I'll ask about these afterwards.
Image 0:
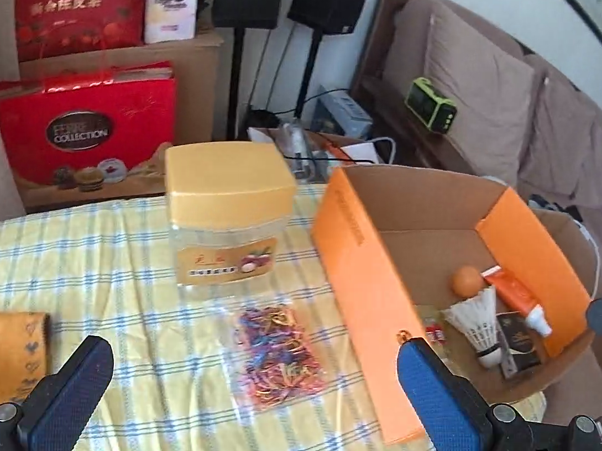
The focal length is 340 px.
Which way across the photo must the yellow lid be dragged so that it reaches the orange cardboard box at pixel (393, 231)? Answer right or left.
right
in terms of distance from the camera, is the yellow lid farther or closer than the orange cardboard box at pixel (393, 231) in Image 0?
closer
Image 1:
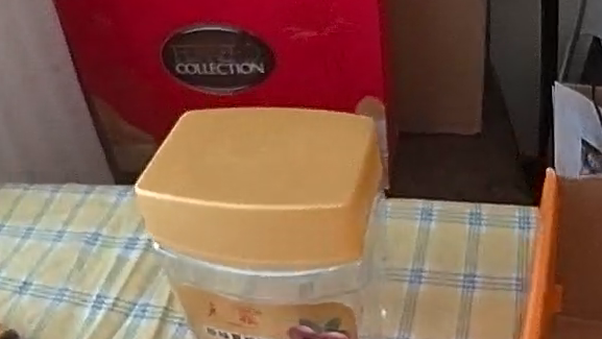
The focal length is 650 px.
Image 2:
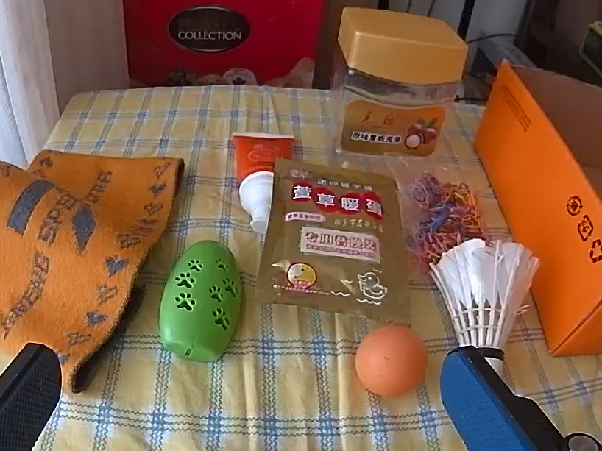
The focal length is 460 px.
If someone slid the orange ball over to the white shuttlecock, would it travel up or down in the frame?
up
